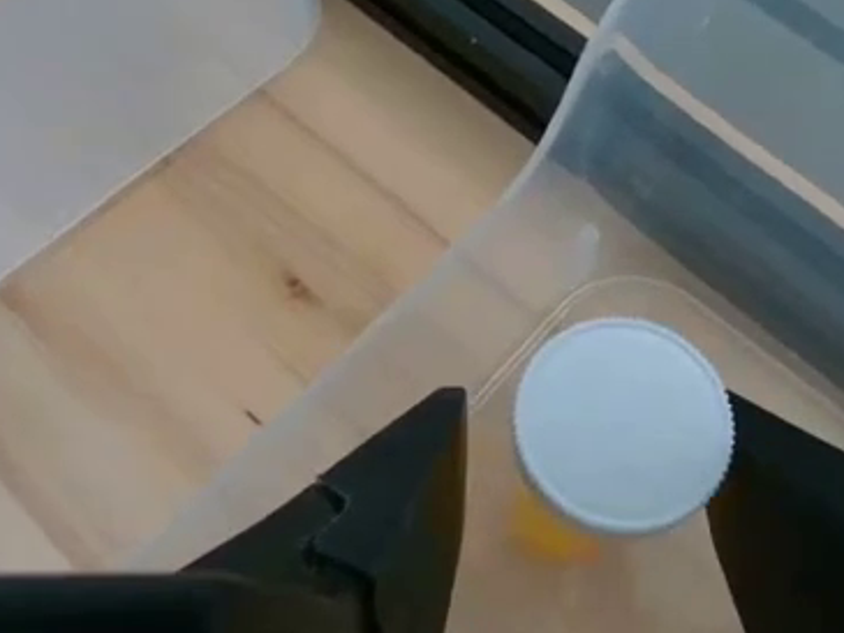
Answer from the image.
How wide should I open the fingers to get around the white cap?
2.3 cm
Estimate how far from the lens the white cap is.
7.7 cm
